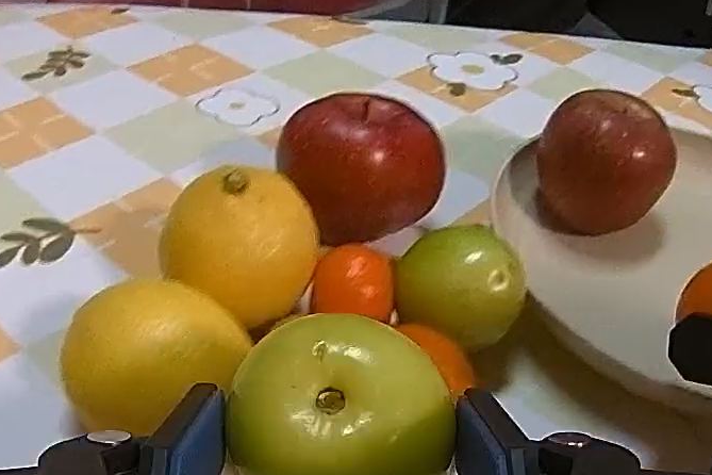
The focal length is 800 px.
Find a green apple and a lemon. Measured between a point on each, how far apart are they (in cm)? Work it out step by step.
Green apple: at (337, 406), depth ≈ 14.6 cm
Lemon: at (148, 339), depth ≈ 21.3 cm
Gap in the image plane ≈ 5.2 cm
Depth gap = 21.3 − 14.6 = 6.7 cm
Total distance = √(gap in the image plane² + depth gap²) = √(5.2² + 6.7²) = 8.5 cm
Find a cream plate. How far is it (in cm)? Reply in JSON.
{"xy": [603, 291], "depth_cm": 31.7}
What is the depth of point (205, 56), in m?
0.47
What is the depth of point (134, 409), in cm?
20.9
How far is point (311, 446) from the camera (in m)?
0.14
